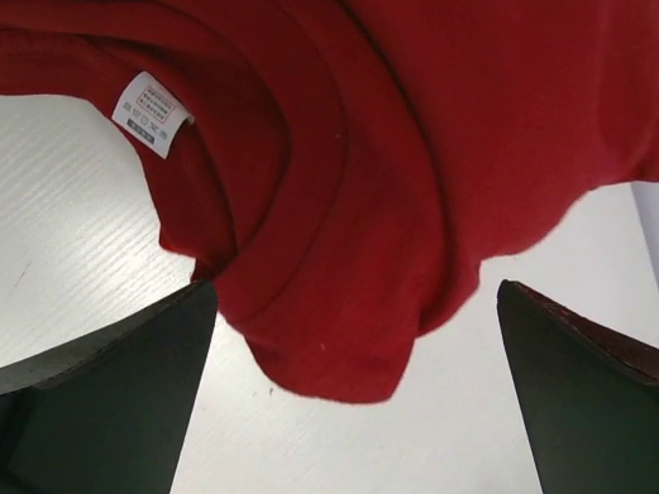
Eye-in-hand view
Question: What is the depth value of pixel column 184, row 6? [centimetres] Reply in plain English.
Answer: Pixel column 184, row 6 sits about 15.8 centimetres away.

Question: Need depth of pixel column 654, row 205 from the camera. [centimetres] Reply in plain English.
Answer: Somewhere near 54.2 centimetres.

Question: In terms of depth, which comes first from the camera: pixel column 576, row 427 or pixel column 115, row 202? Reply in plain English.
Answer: pixel column 576, row 427

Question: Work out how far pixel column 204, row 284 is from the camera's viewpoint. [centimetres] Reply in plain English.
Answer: 14.3 centimetres.

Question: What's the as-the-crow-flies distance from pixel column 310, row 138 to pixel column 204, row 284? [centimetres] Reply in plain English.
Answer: Best guess: 6.0 centimetres.

